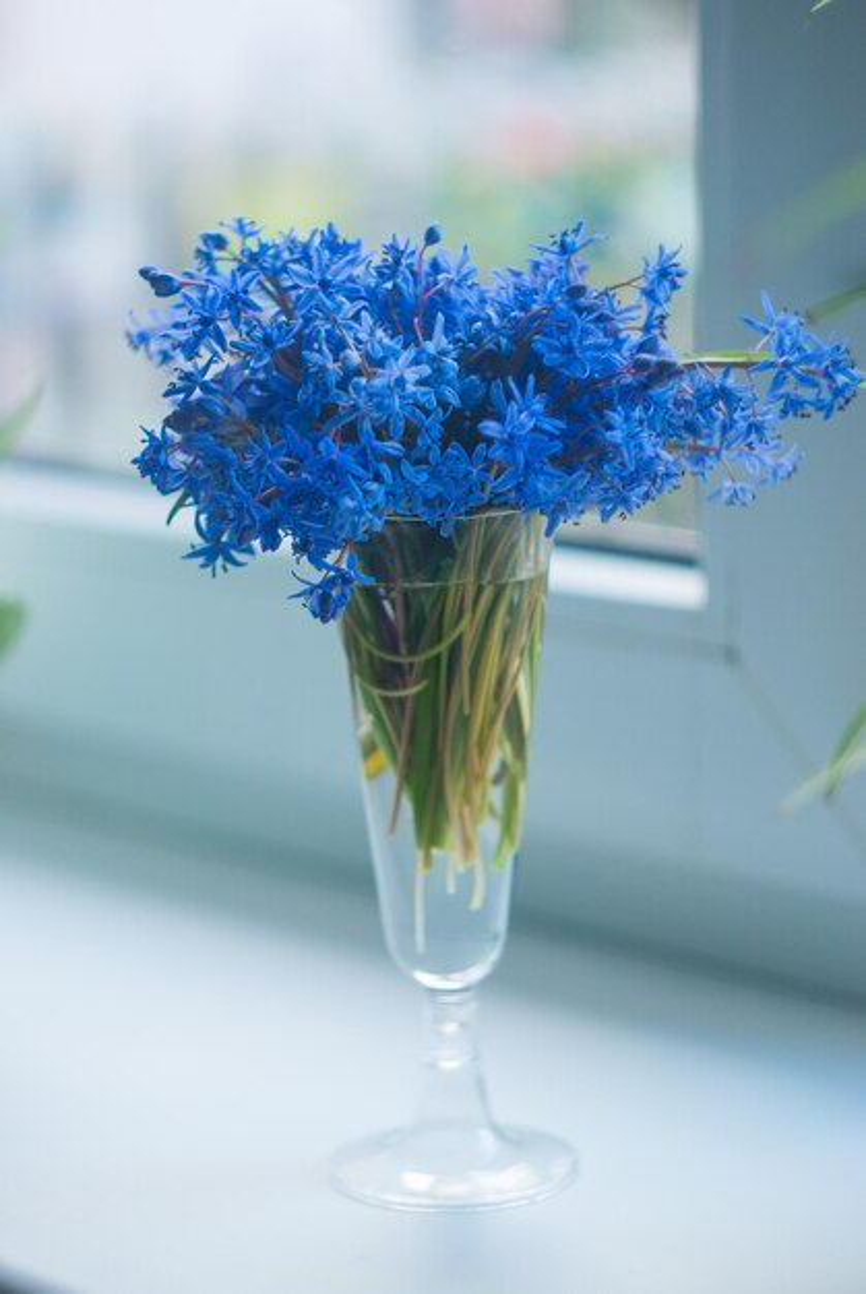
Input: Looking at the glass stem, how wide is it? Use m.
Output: It's about 0.014 m across.
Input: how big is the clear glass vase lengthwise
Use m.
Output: It's 0.176 m long.
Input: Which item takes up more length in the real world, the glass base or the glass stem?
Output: The glass base, in real size.
